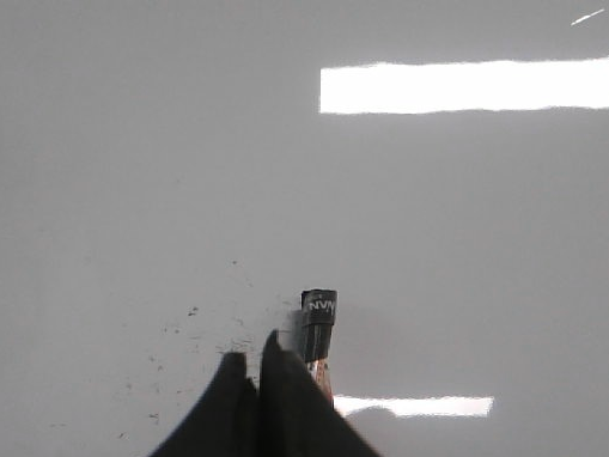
Along the gripper's axis, how far is the board at (61, 144) ahead of the jaws? Report lengths in m.
0.307 m
Which way to the board at (61, 144) from the tool tip, left or right?
Left
wrist cam: the board at (61, 144) above or below the jaws' center line, how far
Report lengths in m.
0.007 m up
